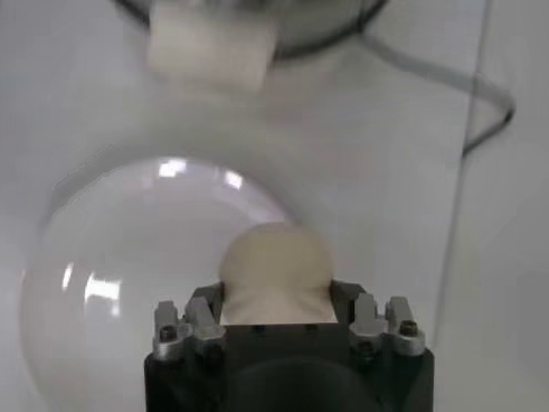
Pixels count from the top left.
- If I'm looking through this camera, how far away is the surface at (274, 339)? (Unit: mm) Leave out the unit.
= 156
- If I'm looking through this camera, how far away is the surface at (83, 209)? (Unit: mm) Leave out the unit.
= 391
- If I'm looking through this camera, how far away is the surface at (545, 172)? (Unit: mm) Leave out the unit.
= 508
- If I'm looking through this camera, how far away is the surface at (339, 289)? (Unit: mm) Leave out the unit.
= 232
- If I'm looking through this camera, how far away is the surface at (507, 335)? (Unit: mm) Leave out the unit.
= 478
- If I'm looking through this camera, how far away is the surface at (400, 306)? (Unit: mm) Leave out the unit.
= 177
